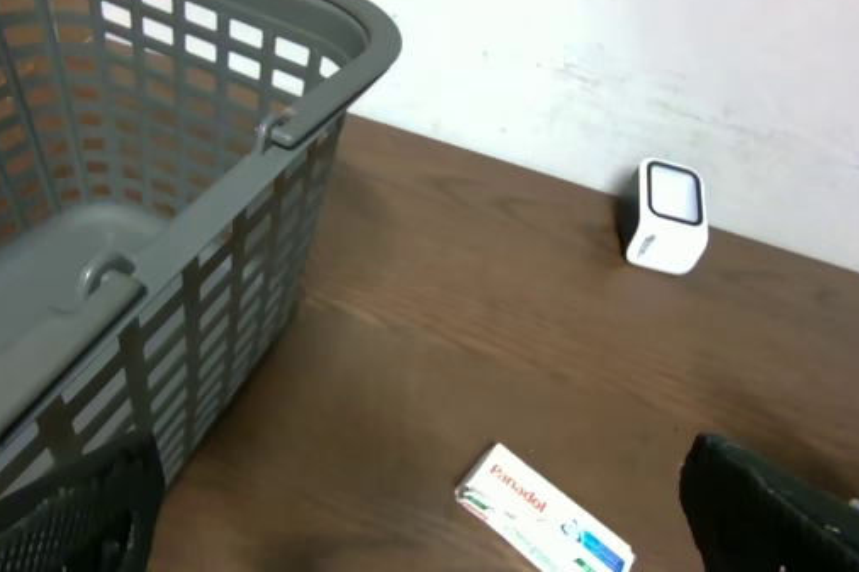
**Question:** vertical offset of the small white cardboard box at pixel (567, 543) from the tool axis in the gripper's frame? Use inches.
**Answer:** 11 in down.

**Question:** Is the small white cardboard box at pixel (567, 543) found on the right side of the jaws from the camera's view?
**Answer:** yes

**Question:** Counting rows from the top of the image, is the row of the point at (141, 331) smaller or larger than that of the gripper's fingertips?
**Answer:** Smaller.

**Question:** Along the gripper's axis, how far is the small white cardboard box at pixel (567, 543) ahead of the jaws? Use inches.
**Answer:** 8 in forward.

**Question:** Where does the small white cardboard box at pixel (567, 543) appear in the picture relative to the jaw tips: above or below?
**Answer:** Below.

